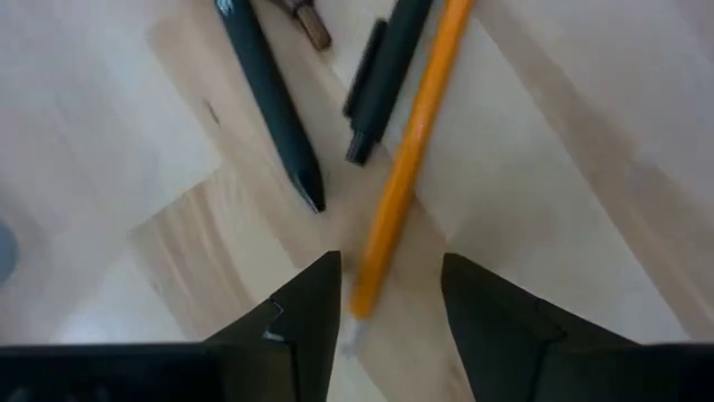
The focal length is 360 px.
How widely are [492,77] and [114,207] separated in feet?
0.406

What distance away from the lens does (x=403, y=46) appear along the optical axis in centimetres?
10.1

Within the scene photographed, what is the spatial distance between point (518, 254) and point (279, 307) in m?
0.073

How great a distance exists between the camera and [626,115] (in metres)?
0.103

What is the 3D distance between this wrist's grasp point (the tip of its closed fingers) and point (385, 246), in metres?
0.008

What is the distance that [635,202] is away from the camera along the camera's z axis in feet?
0.341

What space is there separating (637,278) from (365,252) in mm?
80

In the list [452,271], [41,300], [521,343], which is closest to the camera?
[521,343]

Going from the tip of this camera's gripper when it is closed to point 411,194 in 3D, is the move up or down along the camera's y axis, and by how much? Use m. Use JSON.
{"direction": "up", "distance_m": 0.022}

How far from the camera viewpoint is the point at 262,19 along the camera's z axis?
0.108 m

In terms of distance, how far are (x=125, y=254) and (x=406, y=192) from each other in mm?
92

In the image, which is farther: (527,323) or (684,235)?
(684,235)

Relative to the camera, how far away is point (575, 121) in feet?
0.342

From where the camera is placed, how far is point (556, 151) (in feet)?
0.344

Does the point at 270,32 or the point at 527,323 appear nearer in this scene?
the point at 527,323

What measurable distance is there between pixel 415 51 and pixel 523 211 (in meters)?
0.057

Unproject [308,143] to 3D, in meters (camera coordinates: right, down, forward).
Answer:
(-0.015, -0.018, 0.106)

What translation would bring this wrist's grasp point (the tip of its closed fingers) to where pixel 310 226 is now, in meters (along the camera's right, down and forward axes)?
(-0.025, -0.013, 0.001)

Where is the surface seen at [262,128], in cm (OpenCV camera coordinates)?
(-3.0, -2.3, 11.0)

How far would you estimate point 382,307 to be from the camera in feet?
0.362

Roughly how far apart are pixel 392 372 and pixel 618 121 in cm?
10.0

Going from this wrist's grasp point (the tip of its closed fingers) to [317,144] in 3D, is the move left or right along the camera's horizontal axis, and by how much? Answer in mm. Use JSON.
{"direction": "left", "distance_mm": 23}

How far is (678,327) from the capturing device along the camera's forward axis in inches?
4.13

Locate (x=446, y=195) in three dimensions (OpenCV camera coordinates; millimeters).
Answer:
(26, -3, 108)

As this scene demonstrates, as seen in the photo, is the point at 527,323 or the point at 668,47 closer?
the point at 527,323

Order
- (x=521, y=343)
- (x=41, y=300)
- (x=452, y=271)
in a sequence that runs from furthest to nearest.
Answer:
1. (x=41, y=300)
2. (x=452, y=271)
3. (x=521, y=343)

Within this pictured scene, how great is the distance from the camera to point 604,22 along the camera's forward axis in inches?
4.03
